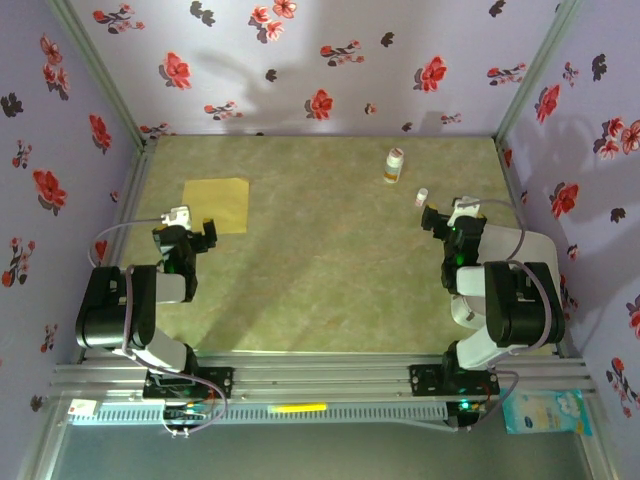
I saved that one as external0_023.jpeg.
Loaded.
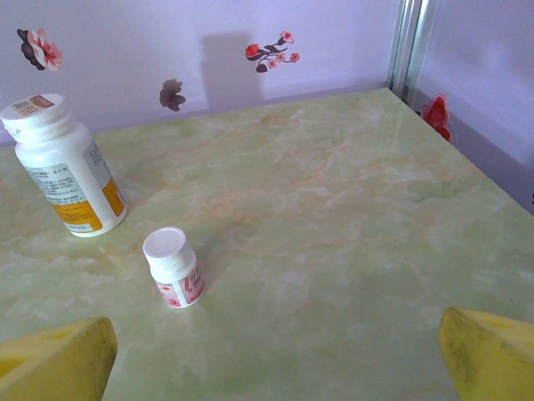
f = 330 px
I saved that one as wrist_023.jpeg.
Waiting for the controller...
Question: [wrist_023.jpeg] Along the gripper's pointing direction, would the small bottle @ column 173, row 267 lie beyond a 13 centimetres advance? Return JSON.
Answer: {"answer": false}

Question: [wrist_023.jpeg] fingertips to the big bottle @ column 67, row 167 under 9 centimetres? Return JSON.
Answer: {"answer": false}

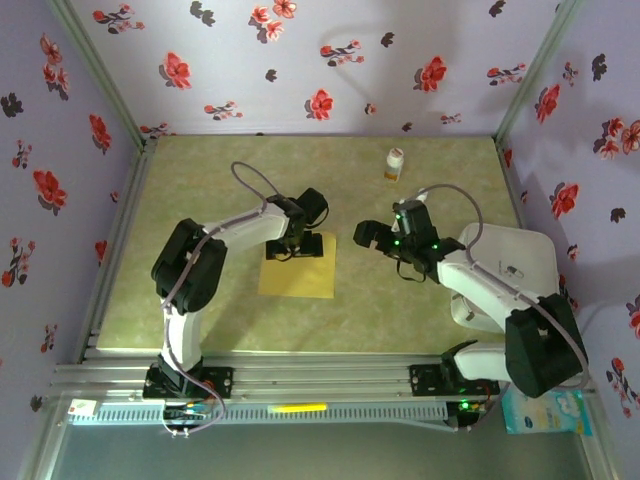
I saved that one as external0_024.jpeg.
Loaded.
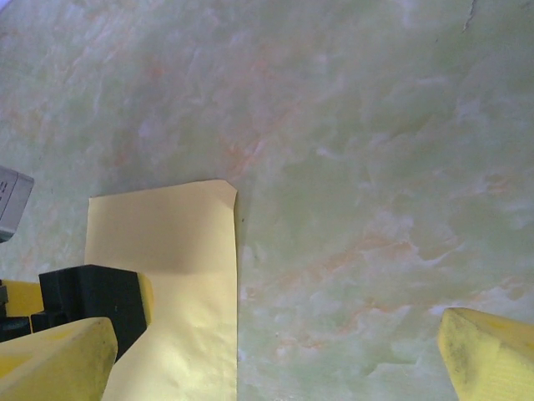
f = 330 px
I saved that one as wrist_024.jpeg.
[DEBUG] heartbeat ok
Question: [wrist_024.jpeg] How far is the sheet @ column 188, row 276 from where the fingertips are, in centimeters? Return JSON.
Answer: {"answer_cm": 18}

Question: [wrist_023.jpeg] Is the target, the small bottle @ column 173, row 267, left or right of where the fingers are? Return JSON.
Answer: {"answer": "left"}

